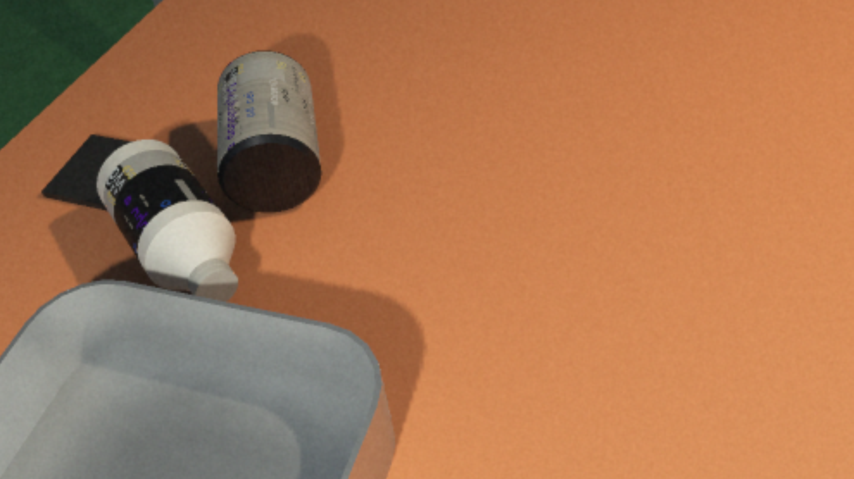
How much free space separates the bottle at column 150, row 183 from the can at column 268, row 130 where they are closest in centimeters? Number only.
1
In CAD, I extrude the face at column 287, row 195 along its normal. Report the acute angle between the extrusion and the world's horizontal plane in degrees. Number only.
0
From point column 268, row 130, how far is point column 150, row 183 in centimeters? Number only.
9
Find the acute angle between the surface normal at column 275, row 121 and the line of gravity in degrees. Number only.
19
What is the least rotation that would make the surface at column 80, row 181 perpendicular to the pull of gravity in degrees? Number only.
0
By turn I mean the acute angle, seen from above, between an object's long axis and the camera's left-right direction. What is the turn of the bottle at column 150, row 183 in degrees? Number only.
56
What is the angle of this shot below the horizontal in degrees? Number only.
47
